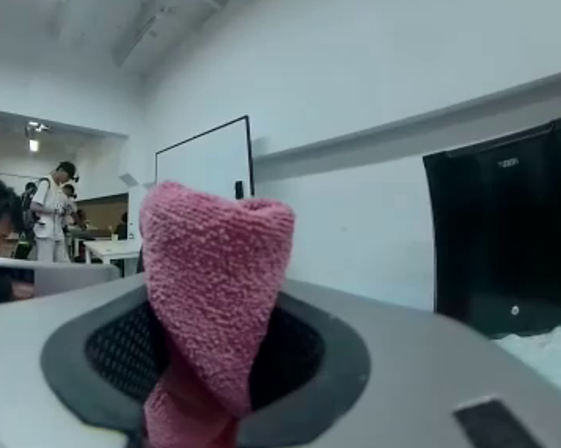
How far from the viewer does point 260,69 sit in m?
1.39

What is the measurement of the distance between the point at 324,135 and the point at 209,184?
79.8cm

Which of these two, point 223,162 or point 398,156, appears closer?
point 398,156

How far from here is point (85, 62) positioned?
1687mm

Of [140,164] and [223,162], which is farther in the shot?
[140,164]

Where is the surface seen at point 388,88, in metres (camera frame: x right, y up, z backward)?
(0.548, 0.592, -1.011)

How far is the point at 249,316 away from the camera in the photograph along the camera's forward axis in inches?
3.00

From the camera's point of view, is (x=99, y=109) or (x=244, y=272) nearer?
(x=244, y=272)

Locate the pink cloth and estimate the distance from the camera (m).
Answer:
[216,291], 0.067 m

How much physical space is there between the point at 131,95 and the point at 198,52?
1245 millimetres

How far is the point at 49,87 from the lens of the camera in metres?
1.44

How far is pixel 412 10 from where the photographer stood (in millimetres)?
856

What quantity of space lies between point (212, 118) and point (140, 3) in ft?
4.92

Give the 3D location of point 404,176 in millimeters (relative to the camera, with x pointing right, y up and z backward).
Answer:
(619, 202, -1166)

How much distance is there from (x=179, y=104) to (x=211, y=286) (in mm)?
2368

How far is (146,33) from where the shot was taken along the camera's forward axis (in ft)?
5.36

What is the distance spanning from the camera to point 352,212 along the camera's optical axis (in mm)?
1335

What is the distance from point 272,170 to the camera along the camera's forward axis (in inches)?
62.39
